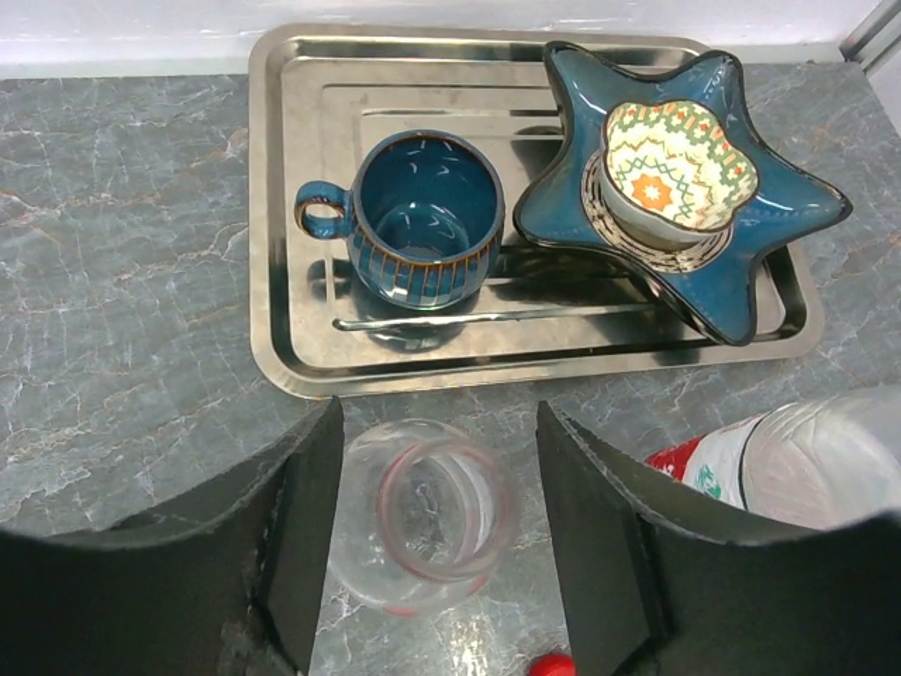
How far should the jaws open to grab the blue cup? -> 3.3 inches
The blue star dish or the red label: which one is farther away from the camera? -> the blue star dish
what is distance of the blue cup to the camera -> 12.6 inches
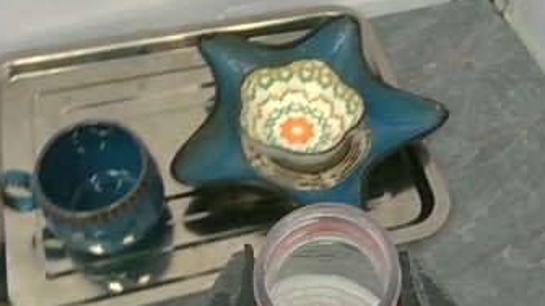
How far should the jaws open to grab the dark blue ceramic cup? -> 3.0 inches
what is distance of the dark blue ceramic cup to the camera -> 18.7 inches
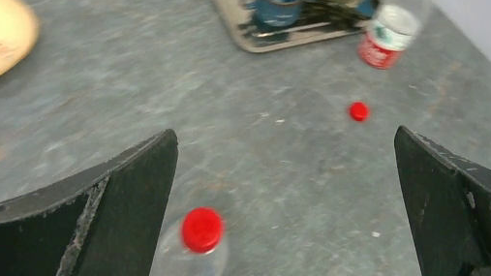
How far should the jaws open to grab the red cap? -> 1.2 inches
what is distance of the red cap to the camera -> 11.0 inches
